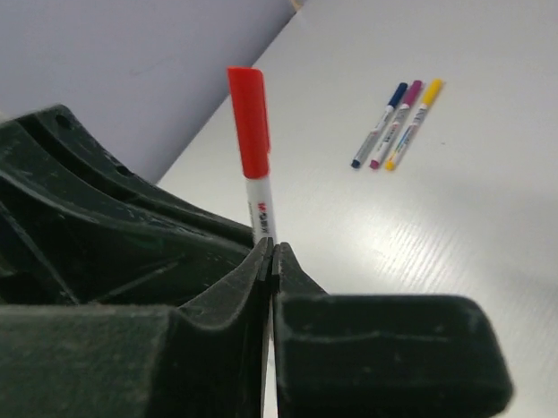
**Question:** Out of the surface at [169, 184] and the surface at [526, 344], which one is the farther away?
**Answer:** surface at [169, 184]

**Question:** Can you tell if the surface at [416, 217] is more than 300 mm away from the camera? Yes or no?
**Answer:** Yes.

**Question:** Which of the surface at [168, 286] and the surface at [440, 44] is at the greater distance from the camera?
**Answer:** surface at [440, 44]

